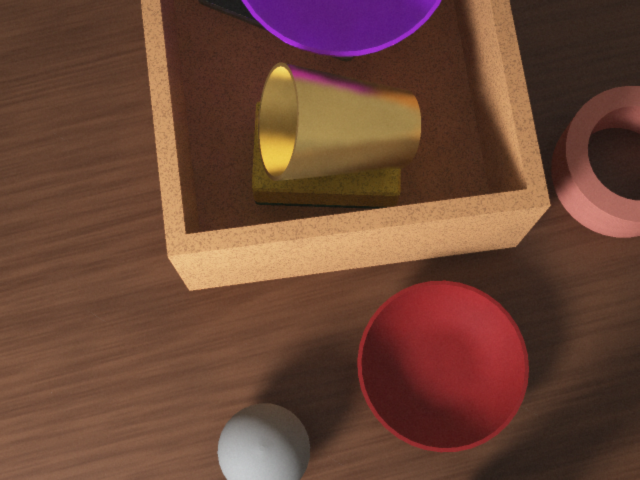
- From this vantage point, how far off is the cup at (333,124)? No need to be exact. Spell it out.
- Six hundred seventy-six millimetres
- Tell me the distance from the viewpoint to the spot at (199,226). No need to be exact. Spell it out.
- Seven hundred eighty-nine millimetres
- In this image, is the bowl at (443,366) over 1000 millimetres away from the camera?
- No
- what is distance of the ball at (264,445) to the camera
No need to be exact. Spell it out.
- Six hundred eighty-six millimetres
